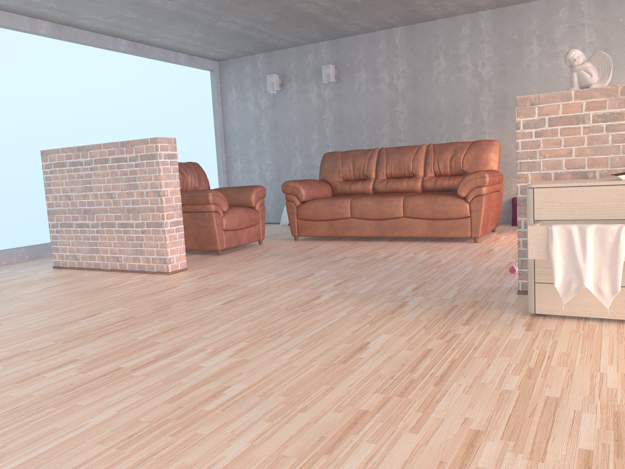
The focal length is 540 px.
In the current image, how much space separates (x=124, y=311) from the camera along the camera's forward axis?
309cm

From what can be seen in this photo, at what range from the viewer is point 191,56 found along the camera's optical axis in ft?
25.2

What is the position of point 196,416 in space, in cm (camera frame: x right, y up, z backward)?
(-36, -56, -166)

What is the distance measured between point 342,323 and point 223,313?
2.31 feet

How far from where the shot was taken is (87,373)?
2.10 meters

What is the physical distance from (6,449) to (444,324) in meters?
1.75

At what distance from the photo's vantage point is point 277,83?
7.61 metres

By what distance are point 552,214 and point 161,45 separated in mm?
5985

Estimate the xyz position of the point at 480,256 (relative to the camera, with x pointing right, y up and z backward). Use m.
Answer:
(1.32, -0.17, -4.24)

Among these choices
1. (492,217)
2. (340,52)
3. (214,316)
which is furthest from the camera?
(340,52)

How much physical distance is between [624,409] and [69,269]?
4.43m

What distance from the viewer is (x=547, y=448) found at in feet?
4.46

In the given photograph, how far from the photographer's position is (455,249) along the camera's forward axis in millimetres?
4644

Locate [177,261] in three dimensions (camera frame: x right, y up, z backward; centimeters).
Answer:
(-107, -21, -428)

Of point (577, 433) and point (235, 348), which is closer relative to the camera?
point (577, 433)

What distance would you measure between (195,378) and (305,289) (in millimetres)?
1479

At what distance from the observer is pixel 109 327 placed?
2754 mm

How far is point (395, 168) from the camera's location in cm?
594

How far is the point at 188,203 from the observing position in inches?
200

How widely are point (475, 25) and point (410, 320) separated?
4944 millimetres

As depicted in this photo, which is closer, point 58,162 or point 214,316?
point 214,316

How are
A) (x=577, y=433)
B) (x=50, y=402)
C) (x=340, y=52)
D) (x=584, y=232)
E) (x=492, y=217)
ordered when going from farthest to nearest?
(x=340, y=52)
(x=492, y=217)
(x=584, y=232)
(x=50, y=402)
(x=577, y=433)

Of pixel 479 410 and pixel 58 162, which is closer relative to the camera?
pixel 479 410
